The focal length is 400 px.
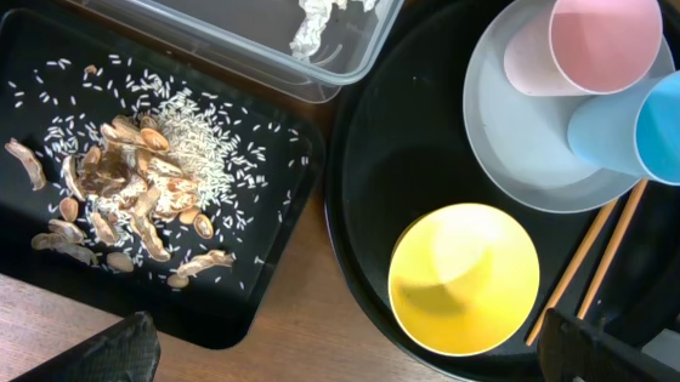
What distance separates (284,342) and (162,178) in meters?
0.170

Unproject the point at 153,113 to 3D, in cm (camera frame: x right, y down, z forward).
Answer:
(-14.3, -6.0, 30.8)

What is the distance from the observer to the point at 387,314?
33.9 cm

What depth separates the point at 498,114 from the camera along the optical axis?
33.2 centimetres

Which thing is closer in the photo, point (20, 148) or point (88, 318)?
point (20, 148)

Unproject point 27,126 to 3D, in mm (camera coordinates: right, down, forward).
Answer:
(-237, -49, 304)

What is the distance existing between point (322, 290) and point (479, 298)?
135 millimetres

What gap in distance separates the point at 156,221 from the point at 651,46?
0.373m

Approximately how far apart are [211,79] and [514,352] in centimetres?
35.4

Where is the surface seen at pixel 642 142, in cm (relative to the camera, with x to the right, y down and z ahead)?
(23.6, -3.8, 29.7)

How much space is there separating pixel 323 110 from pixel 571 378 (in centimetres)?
26.8

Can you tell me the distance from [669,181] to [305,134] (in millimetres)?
263

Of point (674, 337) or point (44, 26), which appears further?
point (674, 337)

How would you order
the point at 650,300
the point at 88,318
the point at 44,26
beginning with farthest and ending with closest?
the point at 650,300 → the point at 88,318 → the point at 44,26

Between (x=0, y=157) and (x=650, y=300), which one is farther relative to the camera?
(x=650, y=300)

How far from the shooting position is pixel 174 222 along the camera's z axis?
0.318m

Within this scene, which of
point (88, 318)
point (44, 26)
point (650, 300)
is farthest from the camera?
point (650, 300)

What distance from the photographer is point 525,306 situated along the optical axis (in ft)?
0.994

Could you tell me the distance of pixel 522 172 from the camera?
0.339 m

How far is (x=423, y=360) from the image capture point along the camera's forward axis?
336 millimetres

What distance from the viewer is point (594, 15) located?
245 millimetres

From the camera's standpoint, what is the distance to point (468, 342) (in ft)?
1.025

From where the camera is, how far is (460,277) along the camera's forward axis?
0.342 meters
